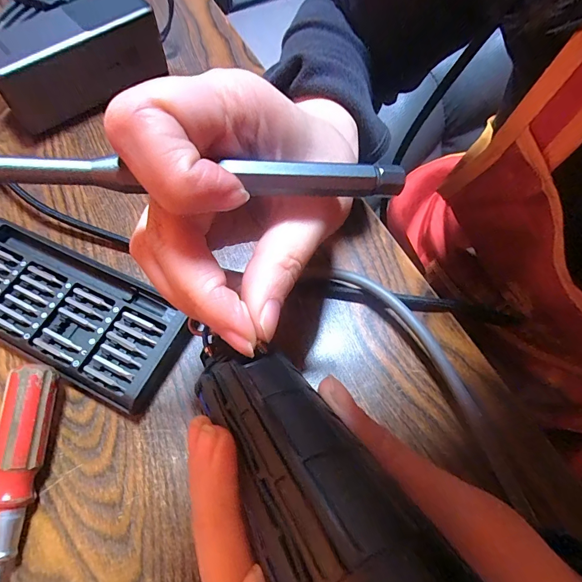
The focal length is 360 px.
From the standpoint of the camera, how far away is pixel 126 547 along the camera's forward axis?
0.153 meters

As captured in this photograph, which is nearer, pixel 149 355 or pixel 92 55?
pixel 149 355

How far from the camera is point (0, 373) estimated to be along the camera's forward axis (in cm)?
18.8

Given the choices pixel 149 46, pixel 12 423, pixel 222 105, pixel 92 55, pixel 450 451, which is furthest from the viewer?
pixel 149 46

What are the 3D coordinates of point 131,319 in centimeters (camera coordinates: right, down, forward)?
(-9.0, 1.6, 19.4)

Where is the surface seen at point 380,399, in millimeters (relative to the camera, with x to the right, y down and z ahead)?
(46, 58, 194)

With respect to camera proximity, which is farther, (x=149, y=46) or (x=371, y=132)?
(x=149, y=46)

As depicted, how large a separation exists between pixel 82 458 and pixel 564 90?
281mm

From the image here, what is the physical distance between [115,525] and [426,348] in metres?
0.183

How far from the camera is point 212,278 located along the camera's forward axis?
0.106m

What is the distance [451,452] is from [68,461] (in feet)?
0.627

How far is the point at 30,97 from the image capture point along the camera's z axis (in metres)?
0.261

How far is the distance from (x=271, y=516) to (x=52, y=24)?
14.84 inches

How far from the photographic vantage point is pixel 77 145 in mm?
276

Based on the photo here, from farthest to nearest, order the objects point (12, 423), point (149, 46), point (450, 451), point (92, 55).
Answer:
1. point (149, 46)
2. point (92, 55)
3. point (450, 451)
4. point (12, 423)

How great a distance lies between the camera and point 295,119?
12.4 centimetres

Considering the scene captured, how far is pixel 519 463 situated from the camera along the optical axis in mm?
182

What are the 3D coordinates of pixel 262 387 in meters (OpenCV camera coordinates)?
(-0.009, 0.028, 0.101)

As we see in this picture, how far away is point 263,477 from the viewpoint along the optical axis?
78 mm

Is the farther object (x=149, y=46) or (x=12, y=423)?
(x=149, y=46)

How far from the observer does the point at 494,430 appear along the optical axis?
7.46 inches

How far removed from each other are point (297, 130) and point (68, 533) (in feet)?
0.650

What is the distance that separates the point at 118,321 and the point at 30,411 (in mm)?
59
